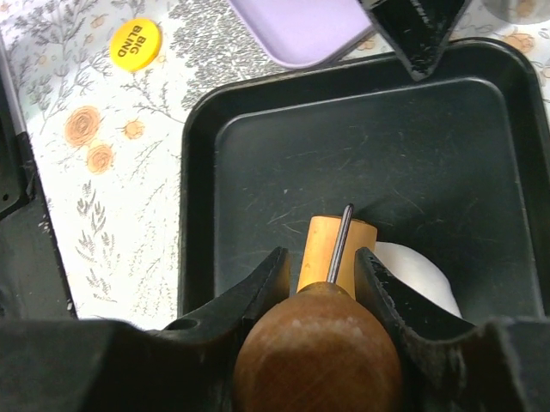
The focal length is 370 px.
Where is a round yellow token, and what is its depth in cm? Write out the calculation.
Position in the image: (137, 38)
Opposite edges: (116, 64), (155, 24)
Size in pixels = sqrt((155 - 116)^2 + (64 - 24)^2) = 56 px
Actual size ≈ 5.0 cm
Distance = focal length * actual size / size in pixels = 370 * 5.0 / 56 = 33.0 cm
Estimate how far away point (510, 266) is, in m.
0.226
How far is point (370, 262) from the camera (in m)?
0.122
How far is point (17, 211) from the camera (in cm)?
32.5
